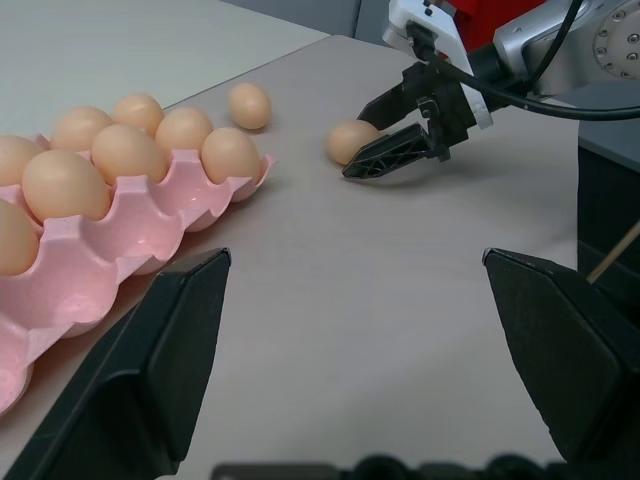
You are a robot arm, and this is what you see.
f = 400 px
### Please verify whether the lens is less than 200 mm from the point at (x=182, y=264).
Yes

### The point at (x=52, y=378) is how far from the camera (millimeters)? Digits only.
171

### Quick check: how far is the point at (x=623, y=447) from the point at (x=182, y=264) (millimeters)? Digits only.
86

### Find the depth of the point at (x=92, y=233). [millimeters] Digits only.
208

